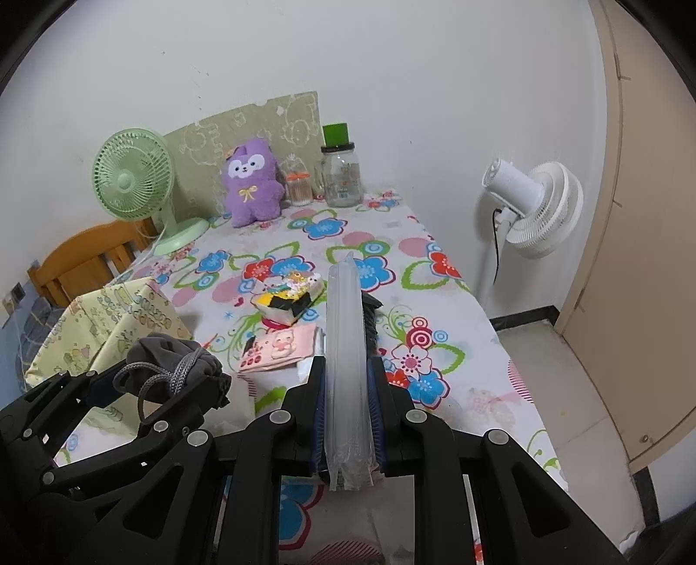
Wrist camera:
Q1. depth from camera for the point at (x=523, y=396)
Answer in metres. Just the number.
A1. 0.191

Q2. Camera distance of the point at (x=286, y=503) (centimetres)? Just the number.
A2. 15.1

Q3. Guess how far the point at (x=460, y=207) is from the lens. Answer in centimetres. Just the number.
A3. 73.6

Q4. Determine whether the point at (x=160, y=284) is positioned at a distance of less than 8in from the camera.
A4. no

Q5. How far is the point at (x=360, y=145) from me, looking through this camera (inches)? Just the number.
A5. 24.1

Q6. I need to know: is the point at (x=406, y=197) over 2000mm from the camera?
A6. no

